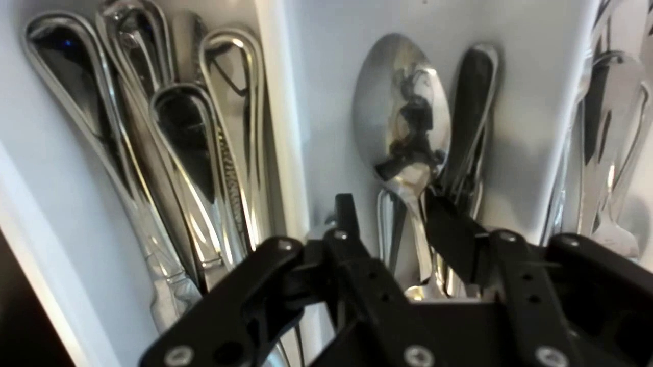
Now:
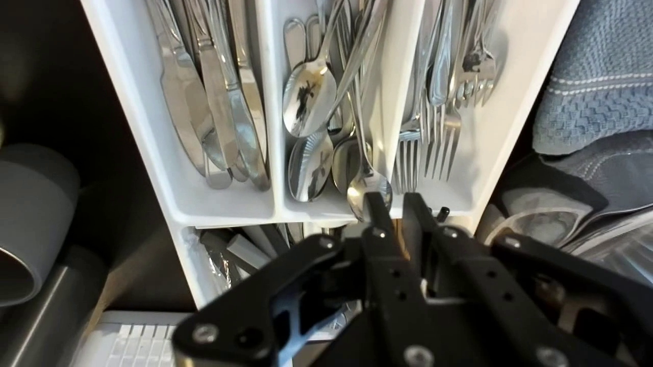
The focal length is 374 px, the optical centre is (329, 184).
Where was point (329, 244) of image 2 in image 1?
on the gripper
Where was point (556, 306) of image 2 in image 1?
on the gripper
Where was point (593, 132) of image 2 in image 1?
out of view
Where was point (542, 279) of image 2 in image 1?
on the gripper
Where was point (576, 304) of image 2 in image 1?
on the gripper
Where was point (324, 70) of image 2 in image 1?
hidden
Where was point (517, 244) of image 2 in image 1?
on the gripper
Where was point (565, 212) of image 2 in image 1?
out of view
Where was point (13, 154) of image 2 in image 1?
out of view
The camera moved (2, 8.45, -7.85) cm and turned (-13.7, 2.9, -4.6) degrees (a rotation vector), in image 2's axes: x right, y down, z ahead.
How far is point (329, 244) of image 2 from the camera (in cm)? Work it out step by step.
Match in image 1: it moves with the camera, so can't triangulate
Depth ≈ 12.0 cm
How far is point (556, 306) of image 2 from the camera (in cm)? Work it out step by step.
Match in image 1: it moves with the camera, so can't triangulate
Depth ≈ 11.1 cm
